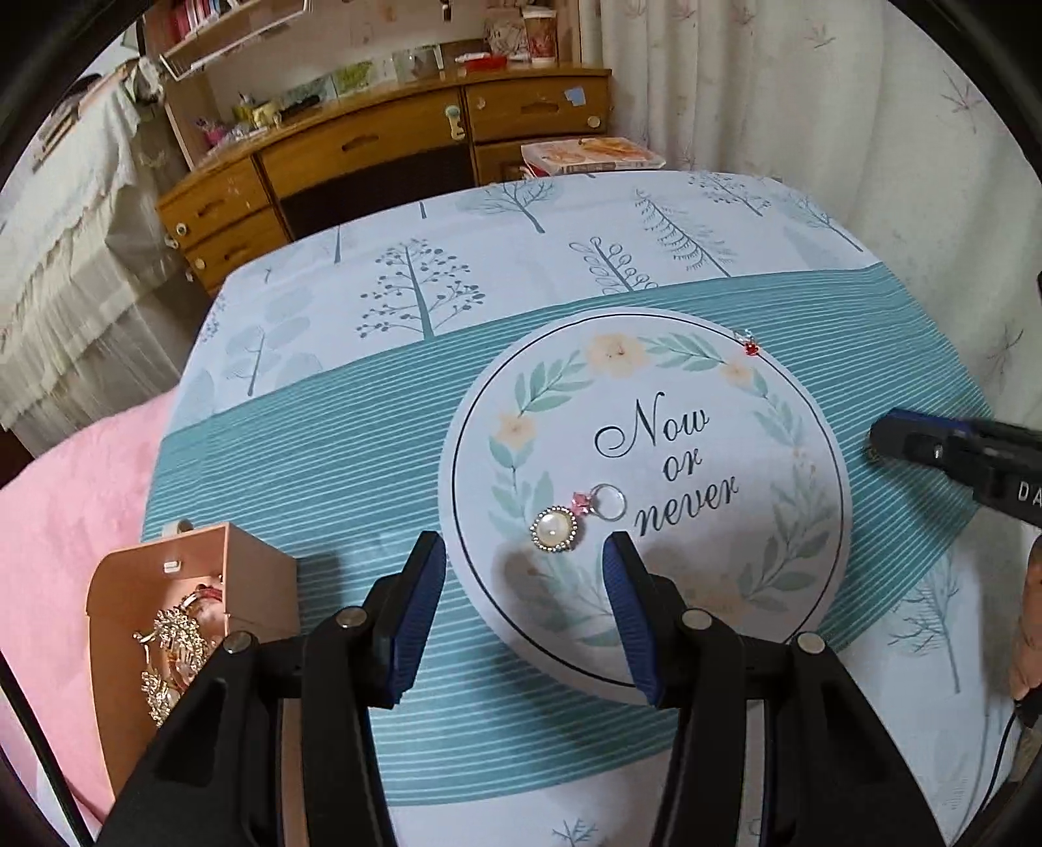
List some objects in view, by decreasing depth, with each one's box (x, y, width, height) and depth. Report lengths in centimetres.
- wooden desk: [158, 65, 452, 229], 69.5 cm
- orange book: [522, 136, 144, 40], 61.9 cm
- white round placemat: [439, 308, 412, 394], 16.4 cm

